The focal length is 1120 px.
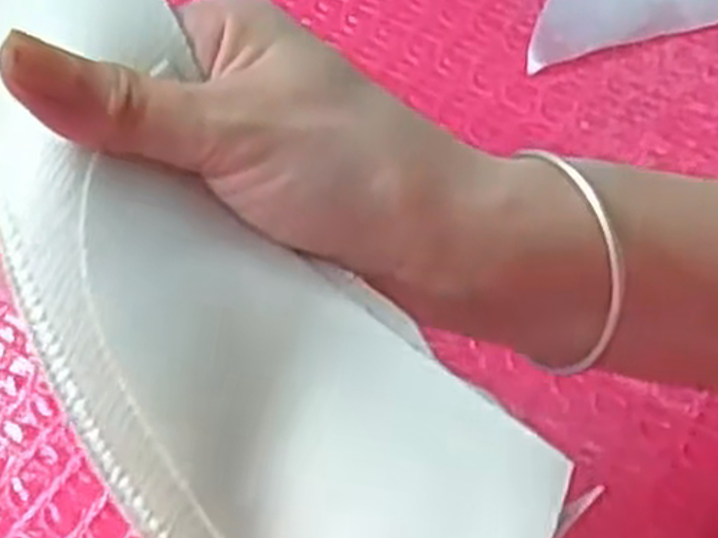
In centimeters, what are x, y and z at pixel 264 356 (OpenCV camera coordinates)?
(-2.1, 1.9, 25.0)

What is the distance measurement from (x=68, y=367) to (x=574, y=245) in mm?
120

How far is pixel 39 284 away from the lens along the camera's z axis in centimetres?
23.7

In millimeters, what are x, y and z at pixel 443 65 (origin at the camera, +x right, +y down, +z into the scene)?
(37, -88, 478)

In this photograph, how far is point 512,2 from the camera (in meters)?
0.50

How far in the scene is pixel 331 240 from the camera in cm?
25.6

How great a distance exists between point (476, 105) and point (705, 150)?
0.309 ft

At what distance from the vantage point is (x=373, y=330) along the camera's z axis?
25.5 centimetres

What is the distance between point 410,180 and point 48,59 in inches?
3.21

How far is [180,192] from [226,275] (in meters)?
0.02

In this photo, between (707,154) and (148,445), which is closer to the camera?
(148,445)

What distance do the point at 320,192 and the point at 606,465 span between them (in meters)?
0.17

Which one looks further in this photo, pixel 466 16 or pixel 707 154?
pixel 466 16

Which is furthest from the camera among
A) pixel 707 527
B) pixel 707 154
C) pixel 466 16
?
pixel 466 16

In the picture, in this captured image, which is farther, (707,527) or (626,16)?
(626,16)

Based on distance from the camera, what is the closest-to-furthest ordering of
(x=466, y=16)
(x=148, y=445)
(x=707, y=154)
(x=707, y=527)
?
(x=148, y=445)
(x=707, y=527)
(x=707, y=154)
(x=466, y=16)

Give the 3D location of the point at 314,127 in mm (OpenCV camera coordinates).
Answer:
(-10, -31, 245)

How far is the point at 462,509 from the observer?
0.787 feet

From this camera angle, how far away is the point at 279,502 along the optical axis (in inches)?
9.48

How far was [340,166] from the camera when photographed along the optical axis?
0.807ft

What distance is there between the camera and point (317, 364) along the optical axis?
251 mm

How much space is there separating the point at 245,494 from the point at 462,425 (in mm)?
49

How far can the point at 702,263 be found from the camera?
0.922 feet
